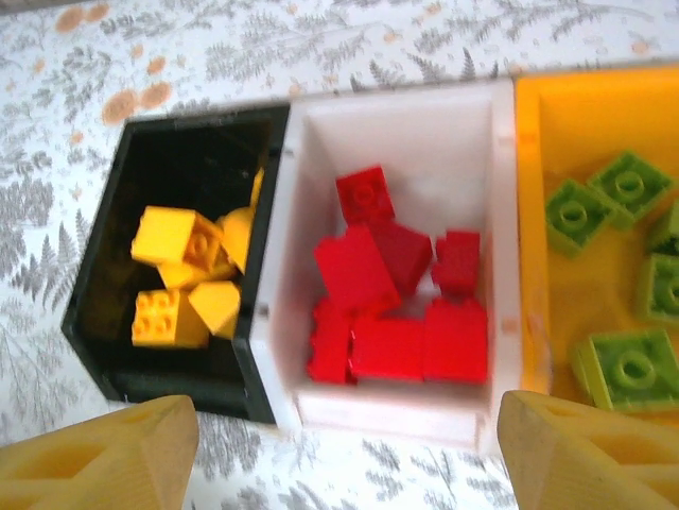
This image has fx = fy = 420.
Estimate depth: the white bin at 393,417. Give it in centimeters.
The camera is 20.4 centimeters from the white bin at 393,417.
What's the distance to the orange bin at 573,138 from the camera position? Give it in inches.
Maybe 8.6 inches.
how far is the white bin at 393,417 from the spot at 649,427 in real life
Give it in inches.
Roughly 5.7 inches in a straight line.
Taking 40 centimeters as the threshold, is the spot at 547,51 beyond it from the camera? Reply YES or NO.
NO
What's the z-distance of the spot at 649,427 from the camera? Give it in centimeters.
7.1 centimeters from the camera.
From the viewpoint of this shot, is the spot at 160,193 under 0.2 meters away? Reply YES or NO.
NO
